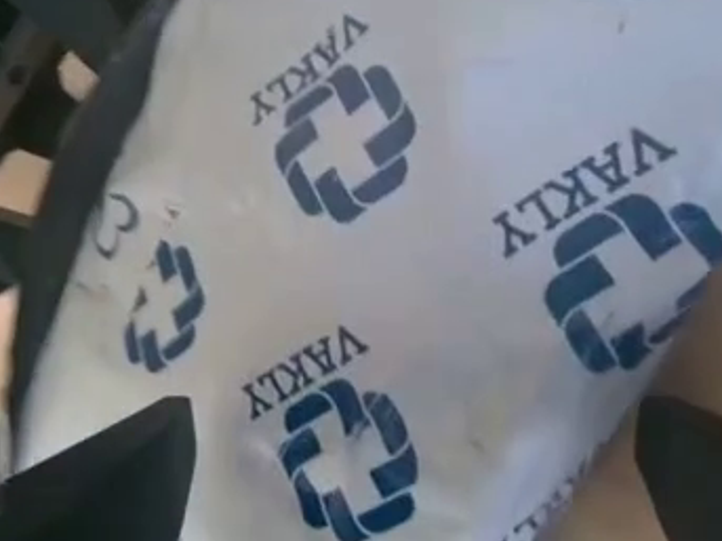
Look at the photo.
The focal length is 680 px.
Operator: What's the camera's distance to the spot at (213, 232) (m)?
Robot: 0.122 m
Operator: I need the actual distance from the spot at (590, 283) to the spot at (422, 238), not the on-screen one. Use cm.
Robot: 2.4 cm
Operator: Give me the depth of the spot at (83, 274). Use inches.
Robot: 5.6 in
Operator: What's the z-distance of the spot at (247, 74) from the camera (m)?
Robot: 0.126 m
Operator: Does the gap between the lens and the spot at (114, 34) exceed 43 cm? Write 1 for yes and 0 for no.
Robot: 0
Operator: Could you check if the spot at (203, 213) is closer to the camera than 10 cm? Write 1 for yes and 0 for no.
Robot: 0
